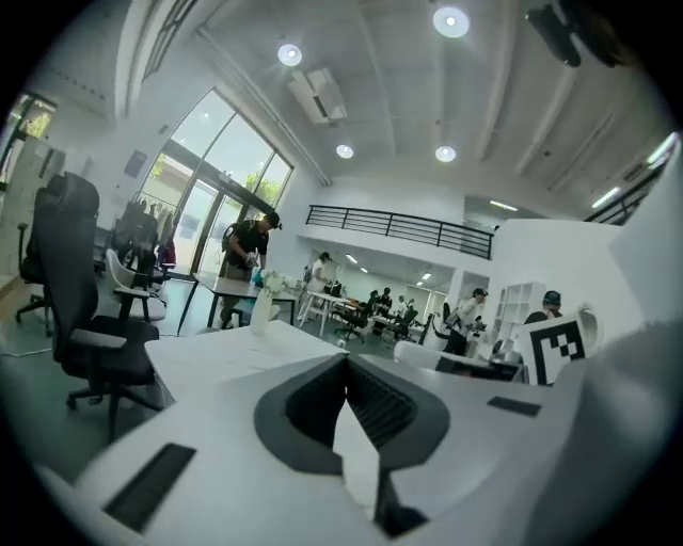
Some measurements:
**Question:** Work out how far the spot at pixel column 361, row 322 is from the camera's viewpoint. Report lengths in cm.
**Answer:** 308.8 cm.

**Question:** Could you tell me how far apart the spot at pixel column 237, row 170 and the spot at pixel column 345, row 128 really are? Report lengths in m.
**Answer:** 3.501 m.

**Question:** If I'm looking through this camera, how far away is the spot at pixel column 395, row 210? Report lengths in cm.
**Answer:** 456.8 cm.

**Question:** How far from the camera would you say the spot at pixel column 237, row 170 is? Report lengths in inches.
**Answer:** 131.9 in.

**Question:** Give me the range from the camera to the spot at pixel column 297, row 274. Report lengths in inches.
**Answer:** 239.2 in.

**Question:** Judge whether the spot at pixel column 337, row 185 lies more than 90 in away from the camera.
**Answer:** Yep.

